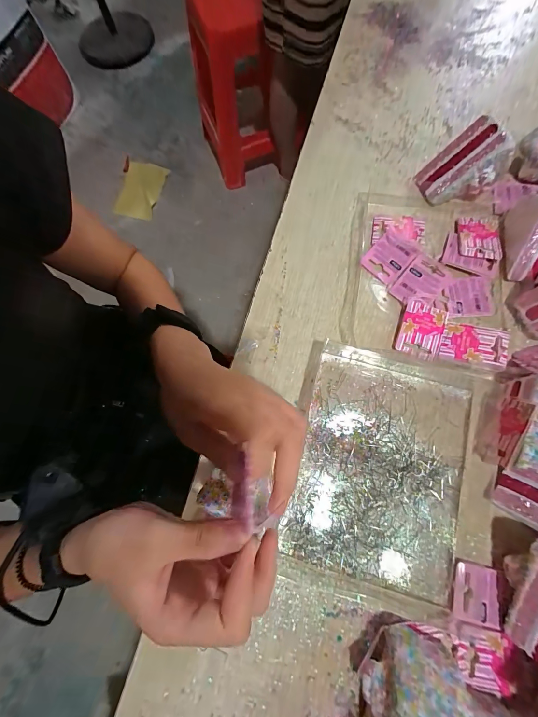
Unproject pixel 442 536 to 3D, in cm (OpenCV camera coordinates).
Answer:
(16.2, 16.6, 27.6)

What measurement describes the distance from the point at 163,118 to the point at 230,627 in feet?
6.003

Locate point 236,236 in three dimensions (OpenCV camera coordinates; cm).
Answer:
(-12.8, -48.6, 117.7)

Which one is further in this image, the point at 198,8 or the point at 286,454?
the point at 198,8

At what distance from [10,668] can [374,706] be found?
1206 mm

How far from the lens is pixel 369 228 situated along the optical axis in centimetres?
36.0

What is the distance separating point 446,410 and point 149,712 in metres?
0.380

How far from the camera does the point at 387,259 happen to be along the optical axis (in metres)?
0.343

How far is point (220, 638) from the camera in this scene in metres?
0.159

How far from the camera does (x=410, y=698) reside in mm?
203

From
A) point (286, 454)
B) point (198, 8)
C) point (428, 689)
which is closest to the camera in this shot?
point (286, 454)

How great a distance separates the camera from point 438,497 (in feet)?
0.930

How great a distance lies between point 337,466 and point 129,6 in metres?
2.629

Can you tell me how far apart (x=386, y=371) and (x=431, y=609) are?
215mm

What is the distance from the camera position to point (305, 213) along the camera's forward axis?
0.368 m

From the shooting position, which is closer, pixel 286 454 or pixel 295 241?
pixel 286 454

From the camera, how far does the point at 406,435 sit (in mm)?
296

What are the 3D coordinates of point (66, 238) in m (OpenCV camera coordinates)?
(-0.167, -0.099, 0.245)

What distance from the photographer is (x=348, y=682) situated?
252mm

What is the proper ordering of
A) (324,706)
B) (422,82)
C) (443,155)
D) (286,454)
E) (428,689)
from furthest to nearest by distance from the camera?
1. (422,82)
2. (443,155)
3. (324,706)
4. (428,689)
5. (286,454)

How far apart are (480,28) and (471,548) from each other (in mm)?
708

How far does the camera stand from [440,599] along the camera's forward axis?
0.864 ft

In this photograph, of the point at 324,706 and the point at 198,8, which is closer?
the point at 324,706
